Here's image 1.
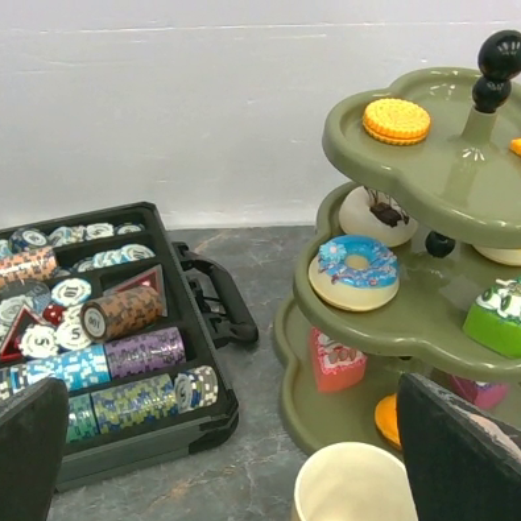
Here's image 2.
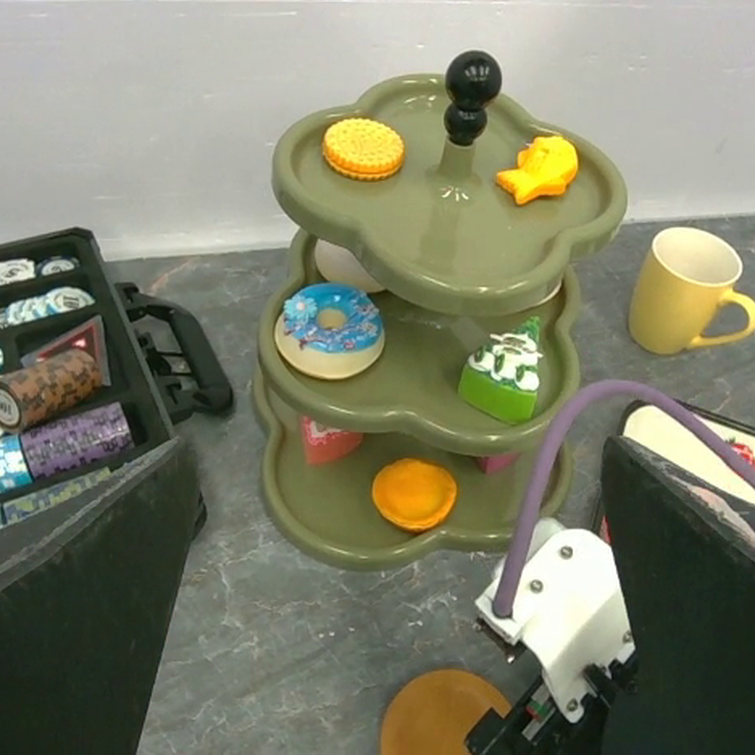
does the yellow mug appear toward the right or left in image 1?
right
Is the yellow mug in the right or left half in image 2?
right
